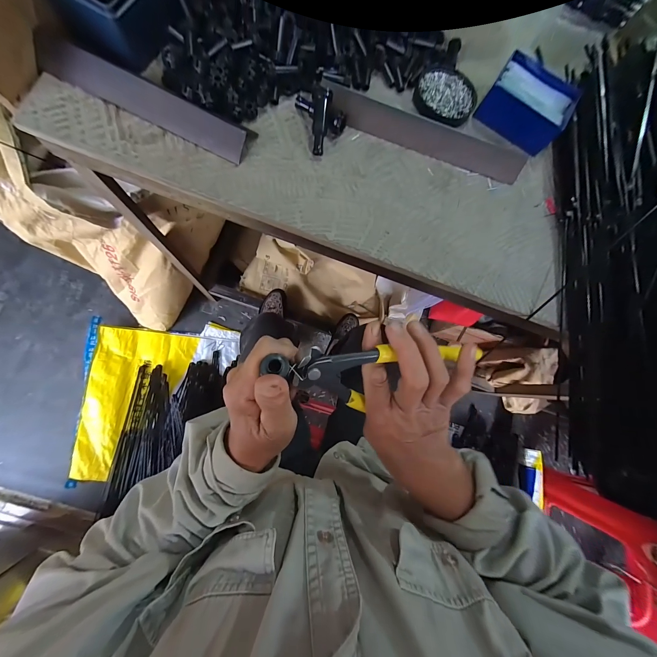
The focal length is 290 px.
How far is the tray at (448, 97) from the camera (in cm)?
39.8
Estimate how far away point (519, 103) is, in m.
0.37
